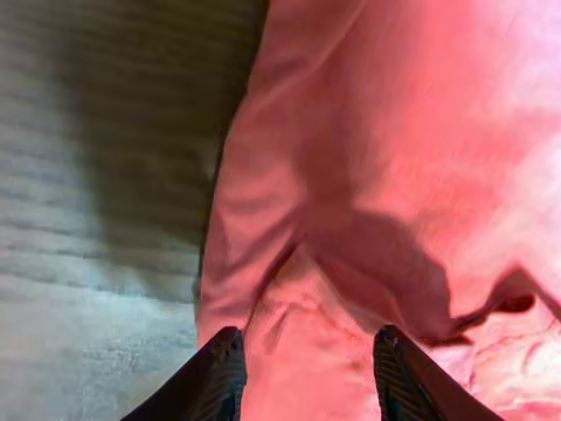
How far in front of the tool tip does the orange-red garment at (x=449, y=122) sit along the gripper's axis, ignoring sideways offset? 4.3 centimetres
alignment move for the orange-red garment? Right: 4.3 centimetres and up: 4.6 centimetres
